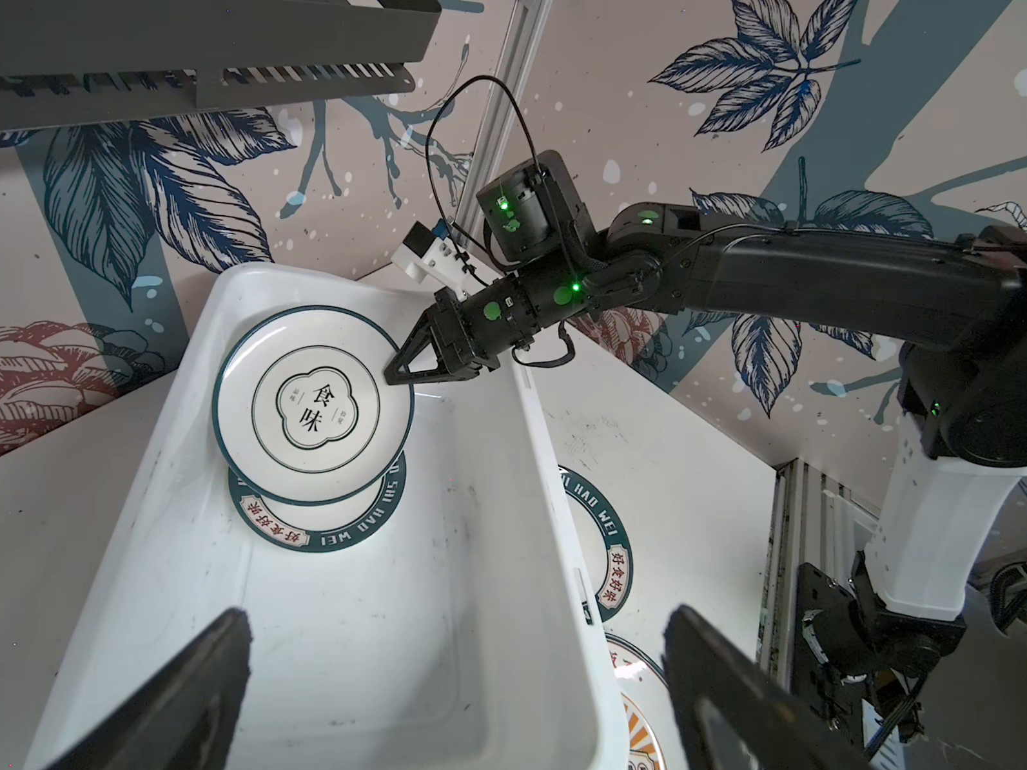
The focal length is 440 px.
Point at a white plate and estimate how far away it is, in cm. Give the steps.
Pixel: (310, 414)
Opposite edges: (276, 315), (346, 498)
Size in pixels = √((346 − 276)² + (498 − 315)²) = 196 px
Physical size ≈ 18.2 cm
Depth = focal length × physical size ÷ size in pixels = 440 × 18.2 ÷ 196 = 40.9 cm
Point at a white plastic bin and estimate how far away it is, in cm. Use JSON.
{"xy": [430, 653], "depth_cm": 39.8}
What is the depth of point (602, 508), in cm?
55.7
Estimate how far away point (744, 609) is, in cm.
52.5
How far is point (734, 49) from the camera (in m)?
0.547
